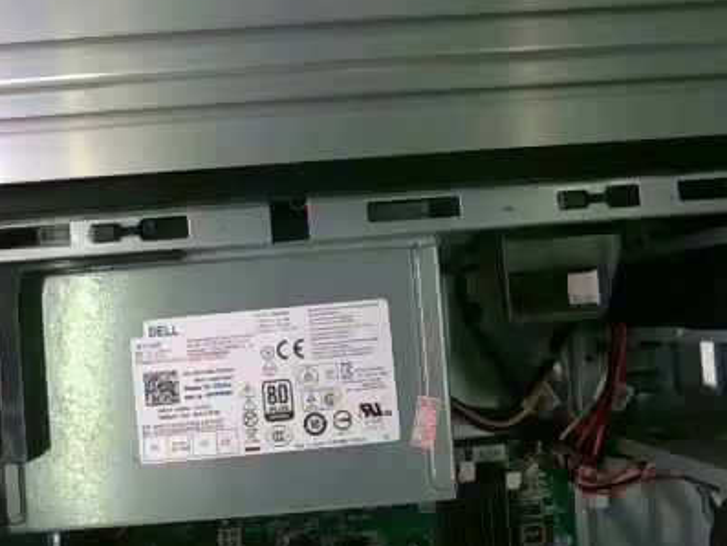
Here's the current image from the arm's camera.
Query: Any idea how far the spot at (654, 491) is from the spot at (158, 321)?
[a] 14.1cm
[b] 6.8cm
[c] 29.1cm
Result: c
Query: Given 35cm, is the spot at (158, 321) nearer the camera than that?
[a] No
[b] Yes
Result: b
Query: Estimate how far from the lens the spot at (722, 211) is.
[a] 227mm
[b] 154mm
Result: a
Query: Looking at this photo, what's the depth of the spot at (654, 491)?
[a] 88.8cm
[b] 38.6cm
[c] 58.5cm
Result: b
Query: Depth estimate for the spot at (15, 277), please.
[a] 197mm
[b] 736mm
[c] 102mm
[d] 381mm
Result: a
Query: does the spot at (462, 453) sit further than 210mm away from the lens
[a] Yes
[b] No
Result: a
